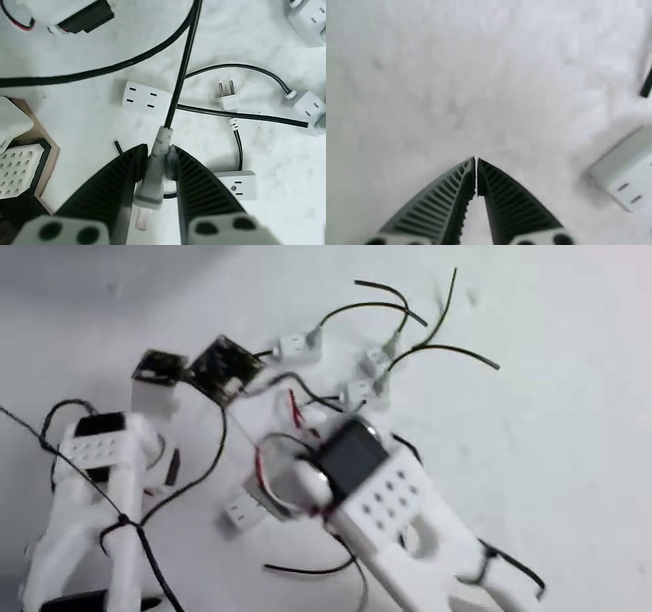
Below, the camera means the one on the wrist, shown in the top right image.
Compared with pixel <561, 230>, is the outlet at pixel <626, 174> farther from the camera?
yes

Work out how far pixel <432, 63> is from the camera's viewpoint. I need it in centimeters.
Its depth is about 13.3 centimeters.

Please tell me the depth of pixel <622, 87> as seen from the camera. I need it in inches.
I'd say 5.2 inches.

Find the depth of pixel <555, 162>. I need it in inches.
5.8 inches or so.

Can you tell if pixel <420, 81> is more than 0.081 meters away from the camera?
yes

